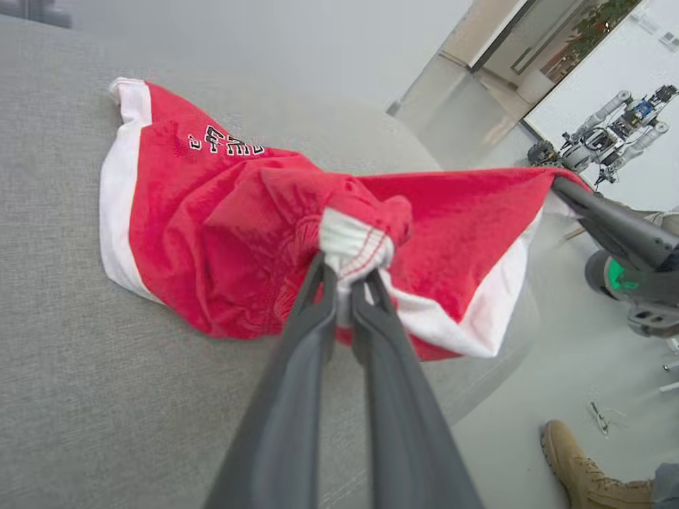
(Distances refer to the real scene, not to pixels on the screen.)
As the crow flies, the point at (566, 160) to the point at (602, 180) is 0.36 m.
The range from the camera to the point at (566, 160) is 2.52 m.
The point at (377, 29) lies at a distance from the point at (368, 117) of about 0.48 m.
